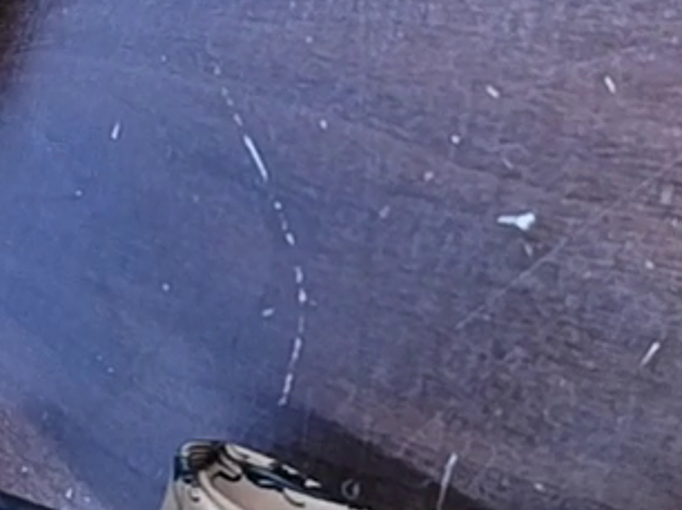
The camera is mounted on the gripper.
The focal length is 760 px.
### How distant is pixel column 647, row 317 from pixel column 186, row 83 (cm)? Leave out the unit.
12.0

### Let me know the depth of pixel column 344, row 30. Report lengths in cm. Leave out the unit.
13.7

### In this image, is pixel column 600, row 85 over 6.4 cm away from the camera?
Yep

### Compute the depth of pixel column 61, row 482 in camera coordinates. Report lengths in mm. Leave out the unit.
184

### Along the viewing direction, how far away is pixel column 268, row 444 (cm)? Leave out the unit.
13.3

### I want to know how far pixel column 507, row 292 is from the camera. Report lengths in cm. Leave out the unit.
10.5

